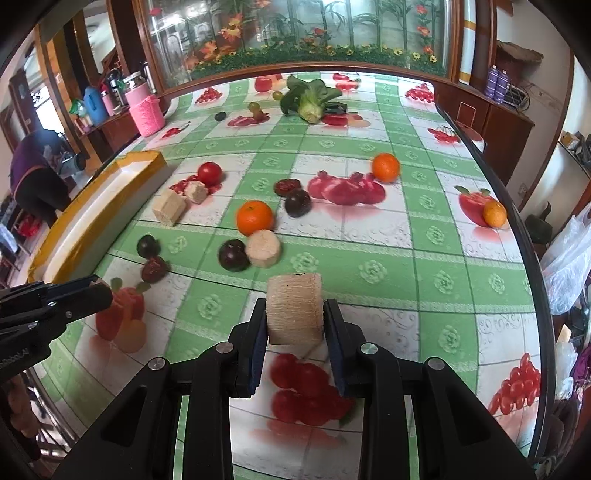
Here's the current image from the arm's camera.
Input: What's the camera depth reading for the spot at pixel (335, 356)? In inches, please.
Output: Roughly 3.3 inches from the viewpoint.
Input: Is the spot at pixel (323, 221) farther from the camera than the spot at pixel (332, 270), or is it the other way around?
Output: The spot at pixel (323, 221), by depth.
Input: I wonder if the spot at pixel (414, 246) is further away from the camera than the spot at pixel (349, 424). Write 1 for yes and 0 for no.
Output: 1
Input: What's the camera depth reading for the spot at pixel (135, 256)? In inches, please.
Output: It's roughly 8.5 inches from the lens.
Input: The spot at pixel (326, 242) closer than 10 inches to the lens? Write 1 for yes and 0 for no.
Output: 1
